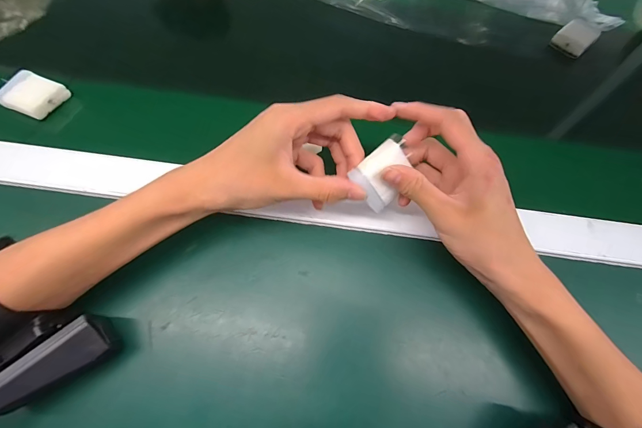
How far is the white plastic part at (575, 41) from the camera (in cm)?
43.1
